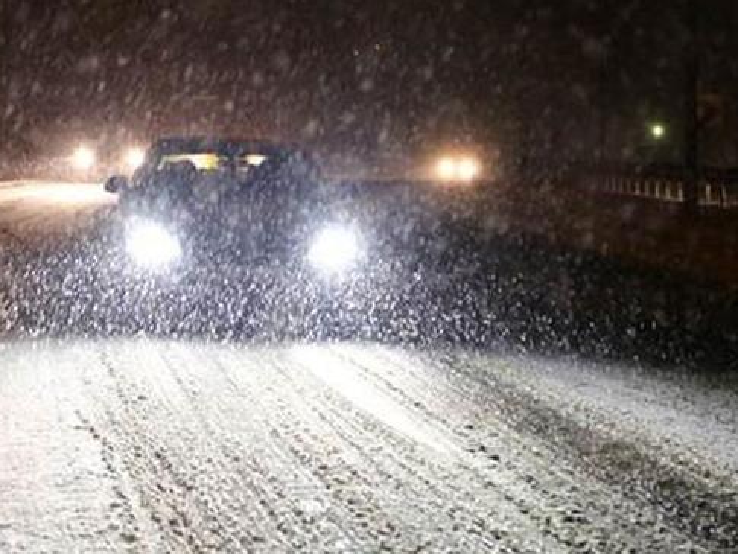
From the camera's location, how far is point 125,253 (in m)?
17.0

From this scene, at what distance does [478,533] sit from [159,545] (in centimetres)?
134

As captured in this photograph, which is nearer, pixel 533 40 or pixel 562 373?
pixel 562 373

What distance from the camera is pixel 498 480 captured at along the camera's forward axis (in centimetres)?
698

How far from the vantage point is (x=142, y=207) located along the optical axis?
53.9ft

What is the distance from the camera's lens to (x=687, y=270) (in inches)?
790

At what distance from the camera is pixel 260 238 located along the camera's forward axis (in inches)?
625

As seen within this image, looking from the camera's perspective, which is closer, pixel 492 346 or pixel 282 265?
pixel 492 346

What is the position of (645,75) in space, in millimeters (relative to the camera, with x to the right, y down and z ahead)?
(14345, -10451, 74465)

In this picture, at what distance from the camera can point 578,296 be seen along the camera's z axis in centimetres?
1637

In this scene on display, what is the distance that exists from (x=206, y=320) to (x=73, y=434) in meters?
5.42

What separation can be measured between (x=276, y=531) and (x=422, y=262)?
1437cm

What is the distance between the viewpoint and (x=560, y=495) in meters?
6.68

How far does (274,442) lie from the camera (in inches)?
307

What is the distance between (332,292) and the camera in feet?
51.6

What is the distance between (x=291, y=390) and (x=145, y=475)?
2679 millimetres

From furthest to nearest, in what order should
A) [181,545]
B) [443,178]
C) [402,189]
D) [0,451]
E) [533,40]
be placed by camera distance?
[533,40], [443,178], [402,189], [0,451], [181,545]

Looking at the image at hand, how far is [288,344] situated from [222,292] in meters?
4.02

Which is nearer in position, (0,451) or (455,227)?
(0,451)

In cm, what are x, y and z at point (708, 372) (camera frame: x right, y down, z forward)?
(258, 72, 1092)

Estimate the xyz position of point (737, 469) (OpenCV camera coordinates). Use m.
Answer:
(1.89, 0.99, 7.37)

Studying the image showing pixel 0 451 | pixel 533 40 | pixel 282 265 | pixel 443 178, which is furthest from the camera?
pixel 533 40

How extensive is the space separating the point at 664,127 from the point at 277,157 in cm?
4984
